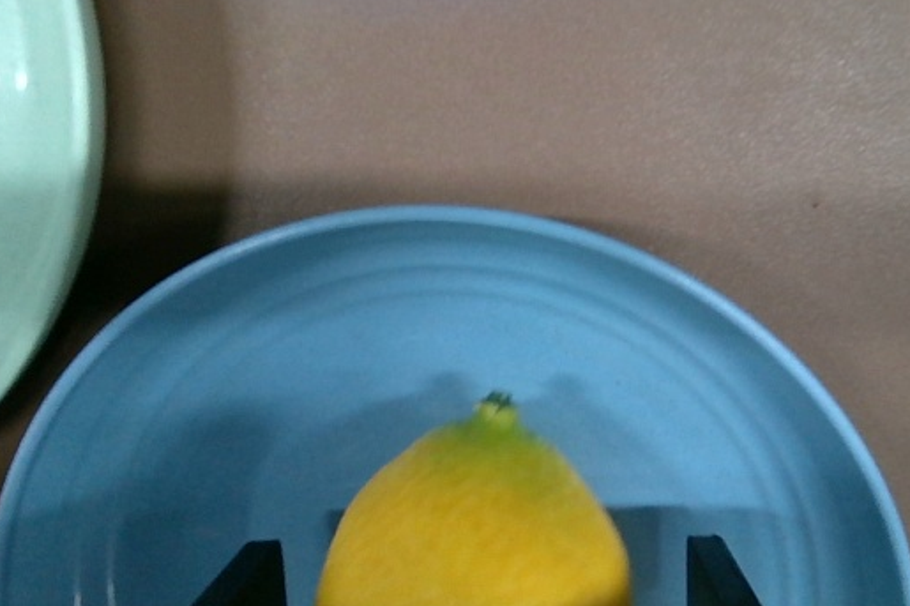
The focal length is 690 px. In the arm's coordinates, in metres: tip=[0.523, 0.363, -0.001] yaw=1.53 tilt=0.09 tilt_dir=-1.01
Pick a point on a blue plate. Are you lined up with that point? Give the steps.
Blue plate: at (228, 414)
Where the gripper would land: (489, 535)
Gap right in the picture ~ -0.059 m
Gap up in the picture ~ 0.034 m
Picture right, in the arm's axes = (cos(yaw), sin(yaw)) = (cos(1.53), sin(1.53)) = (0.041, 0.999)
Picture up, in the arm's axes = (-sin(yaw), cos(yaw)) = (-0.999, 0.041)
Move = gap right * picture right + gap up * picture up = -0.059 * (0.041, 0.999) + 0.034 * (-0.999, 0.041) = (-0.036, -0.058) m
New position = tip + move = (0.523, 0.363) + (-0.036, -0.058) = (0.487, 0.305) m
Length of the move = sqrt((-0.036)**2 + (-0.058)**2) = 0.068 m
Lined up (within 0.02 m)? 0.068 >= 0.02, so no
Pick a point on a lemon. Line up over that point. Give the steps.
Lemon: at (476, 590)
Where the gripper would land: (489, 535)
Gap right in the picture ~ 0.005 m
Gap up in the picture ~ 0.022 m (measured parallel to the ground, though from here the point appears below the landing spot)
Picture right, in the arm's axes = (cos(yaw), sin(yaw)) = (cos(1.53), sin(1.53)) = (0.041, 0.999)
Picture up, in the arm's axes = (-sin(yaw), cos(yaw)) = (-0.999, 0.041)
Move = gap right * picture right + gap up * picture up = 0.005 * (0.041, 0.999) + 0.022 * (-0.999, 0.041) = (-0.022, 0.006) m
New position = tip + move = (0.523, 0.363) + (-0.022, 0.006) = (0.501, 0.369) m
Length of the move = sqrt((-0.022)**2 + 0.006**2) = 0.023 m
Lined up already (within 0.02 m)? 0.023 >= 0.02, so no
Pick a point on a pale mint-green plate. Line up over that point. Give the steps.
Pale mint-green plate: at (30, 46)
Where the gripper would land: (489, 535)
Gap right in the picture ~ -0.094 m
Gap up in the picture ~ 0.115 m
Picture right, in the arm's axes = (cos(yaw), sin(yaw)) = (cos(1.53), sin(1.53)) = (0.041, 0.999)
Picture up, in the arm's axes = (-sin(yaw), cos(yaw)) = (-0.999, 0.041)
Move = gap right * picture right + gap up * picture up = -0.094 * (0.041, 0.999) + 0.115 * (-0.999, 0.041) = (-0.119, -0.089) m
New position = tip + move = (0.523, 0.363) + (-0.119, -0.089) = (0.404, 0.274) m
Length of the move = sqrt((-0.119)**2 + (-0.089)**2) = 0.149 m
Lined up already (within 0.02 m)? 0.149 >= 0.02, so no
